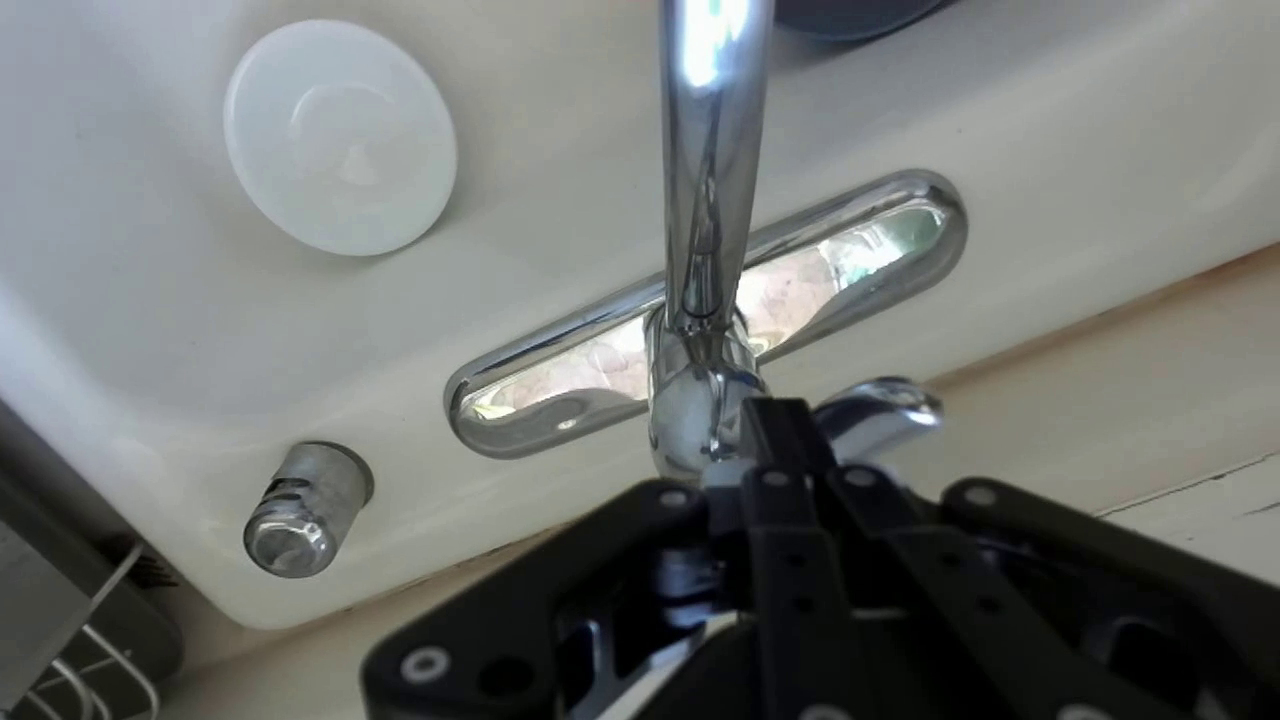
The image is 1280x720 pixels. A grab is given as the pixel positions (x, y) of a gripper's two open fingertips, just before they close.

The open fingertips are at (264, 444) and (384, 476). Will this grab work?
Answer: No

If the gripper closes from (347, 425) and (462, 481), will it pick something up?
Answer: No

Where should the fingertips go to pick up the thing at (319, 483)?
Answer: [[249, 471], [373, 533]]

